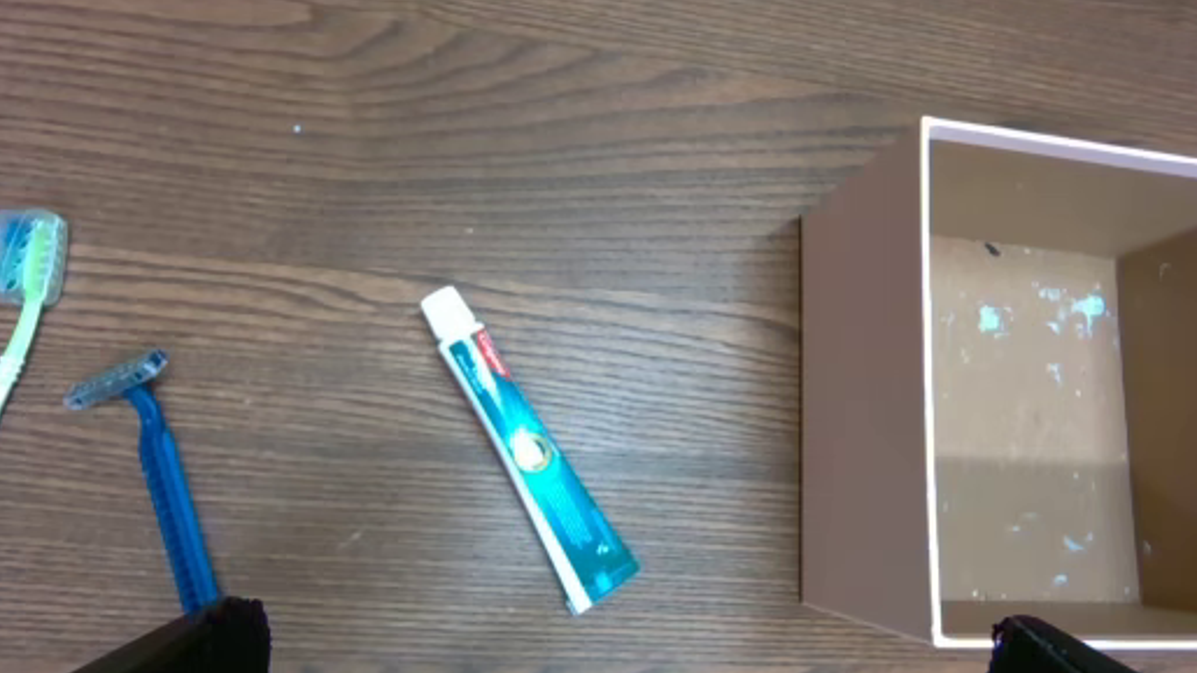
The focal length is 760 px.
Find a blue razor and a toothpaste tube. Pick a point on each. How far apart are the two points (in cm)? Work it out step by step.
Blue razor: at (122, 380), depth ≈ 27.9 cm
Toothpaste tube: at (592, 560), depth ≈ 31.5 cm
Offset across the image ≈ 18.9 cm
Depth offset = 31.5 - 27.9 = 3.6 cm
Total distance = √(offset across the image² + depth offset²) = √(18.9² + 3.6²) = 19.2 cm
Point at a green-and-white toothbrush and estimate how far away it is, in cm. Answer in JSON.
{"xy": [24, 252], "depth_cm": 28.1}
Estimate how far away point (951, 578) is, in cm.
35.5
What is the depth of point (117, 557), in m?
0.29
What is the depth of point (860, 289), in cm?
30.5
